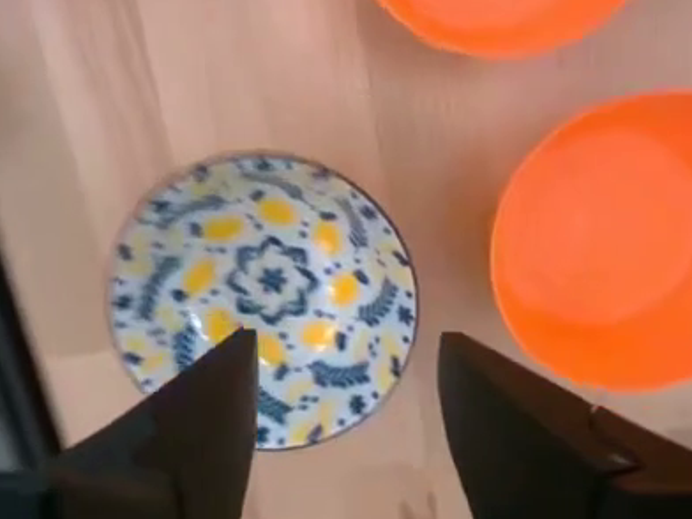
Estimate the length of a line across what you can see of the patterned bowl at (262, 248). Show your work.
Real size ≈ 12.1 cm
Edge pixels: (127, 227), (405, 363)
Size in pixels = √((405 − 127)² + (363 − 227)²) = 309 px
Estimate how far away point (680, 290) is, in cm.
25.8
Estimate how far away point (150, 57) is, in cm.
25.7
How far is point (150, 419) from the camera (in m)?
0.069
